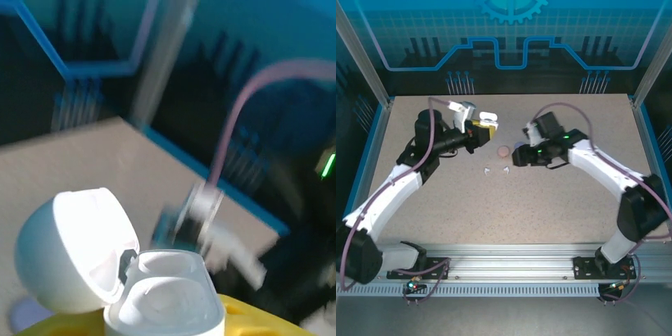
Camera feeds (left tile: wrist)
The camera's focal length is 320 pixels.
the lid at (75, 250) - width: 23mm.
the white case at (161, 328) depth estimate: 54mm.
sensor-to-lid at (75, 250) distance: 60mm.
